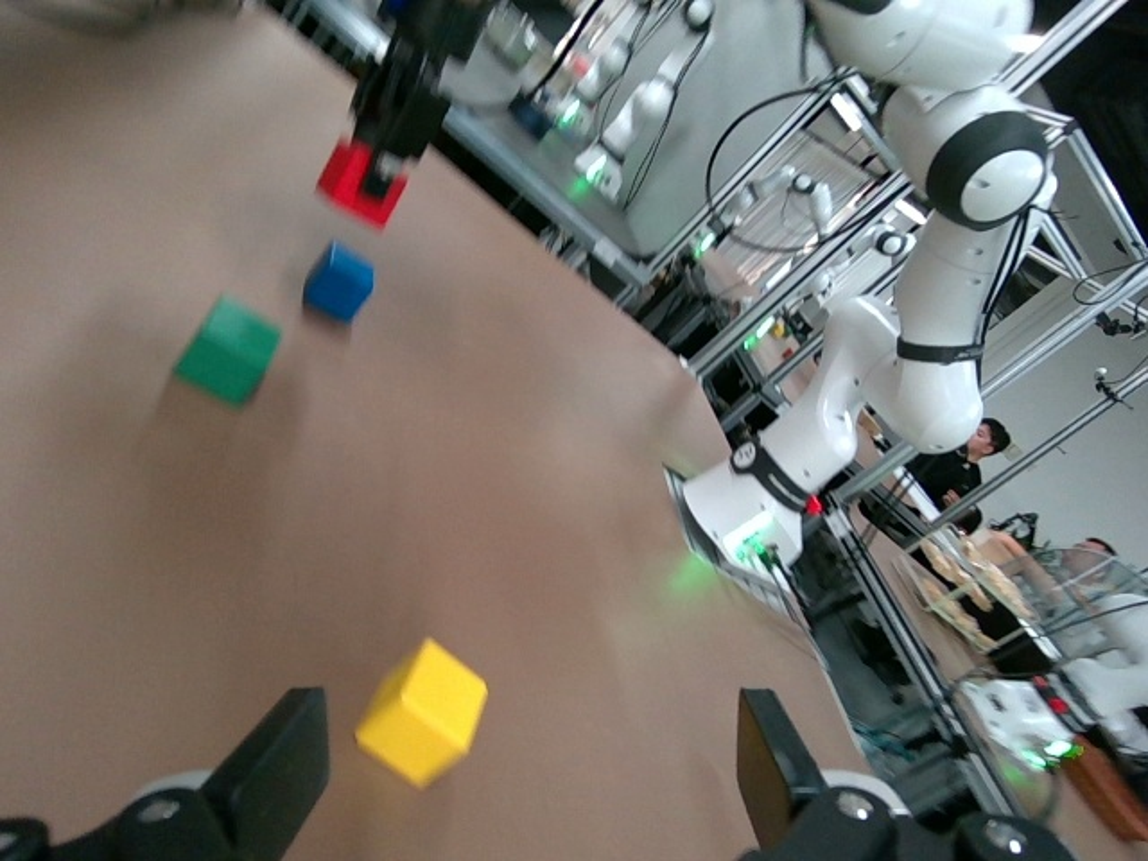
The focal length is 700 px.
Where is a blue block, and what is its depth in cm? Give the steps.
Position in the image: (336, 282)
Edges: (320, 313), (358, 256)
Apparent size = sqrt((358 - 320)^2 + (313 - 256)^2) = 69 px
Physical size: about 6.8 cm
Depth = focal length * physical size / apparent size = 700 * 6.8 / 69 = 69.0 cm
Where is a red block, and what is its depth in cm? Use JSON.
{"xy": [359, 178], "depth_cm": 55.7}
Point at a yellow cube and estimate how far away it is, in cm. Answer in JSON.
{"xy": [422, 711], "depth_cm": 38.7}
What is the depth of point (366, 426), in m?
0.616
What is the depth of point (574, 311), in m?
1.344
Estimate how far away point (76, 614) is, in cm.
34.1
